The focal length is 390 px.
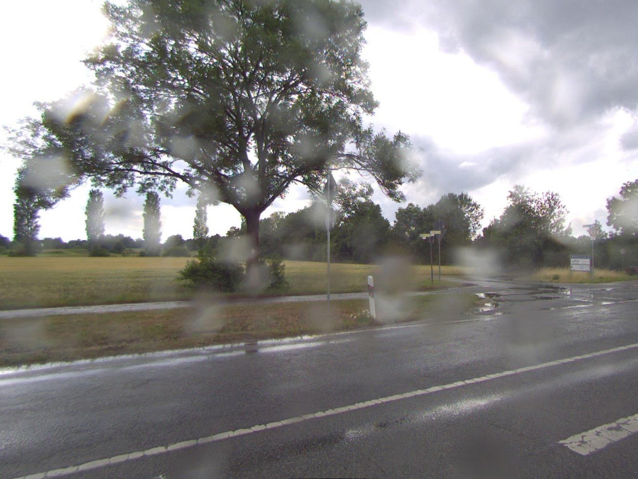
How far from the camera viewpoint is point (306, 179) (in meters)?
16.9

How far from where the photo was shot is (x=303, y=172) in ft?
55.9

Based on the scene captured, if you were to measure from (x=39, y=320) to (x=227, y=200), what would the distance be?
7815 mm

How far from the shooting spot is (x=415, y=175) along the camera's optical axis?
1767 centimetres

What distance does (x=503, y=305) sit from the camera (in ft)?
37.5

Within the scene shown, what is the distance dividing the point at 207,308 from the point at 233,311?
2.69 feet

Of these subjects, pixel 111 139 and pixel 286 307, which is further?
pixel 111 139

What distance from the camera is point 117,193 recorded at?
19.5 meters

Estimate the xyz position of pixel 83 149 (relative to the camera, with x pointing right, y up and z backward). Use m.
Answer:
(-8.47, 3.12, -14.61)

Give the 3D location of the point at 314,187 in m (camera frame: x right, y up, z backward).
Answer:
(-0.22, 2.50, -19.76)

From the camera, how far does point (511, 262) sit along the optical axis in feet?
162

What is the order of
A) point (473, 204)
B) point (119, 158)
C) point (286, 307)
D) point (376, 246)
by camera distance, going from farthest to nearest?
1. point (376, 246)
2. point (473, 204)
3. point (119, 158)
4. point (286, 307)

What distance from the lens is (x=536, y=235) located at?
50131 mm

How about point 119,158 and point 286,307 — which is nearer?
point 286,307

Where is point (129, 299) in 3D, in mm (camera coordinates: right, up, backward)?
(-6288, -1917, -13352)

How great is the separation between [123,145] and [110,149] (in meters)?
0.87

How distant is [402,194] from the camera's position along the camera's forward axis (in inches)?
692

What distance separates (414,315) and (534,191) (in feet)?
165

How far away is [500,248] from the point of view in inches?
2016

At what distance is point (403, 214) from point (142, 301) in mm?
58586

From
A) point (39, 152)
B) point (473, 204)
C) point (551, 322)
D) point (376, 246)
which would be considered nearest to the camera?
point (551, 322)

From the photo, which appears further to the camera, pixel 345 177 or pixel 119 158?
pixel 345 177

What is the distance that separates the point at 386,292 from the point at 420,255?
5121cm
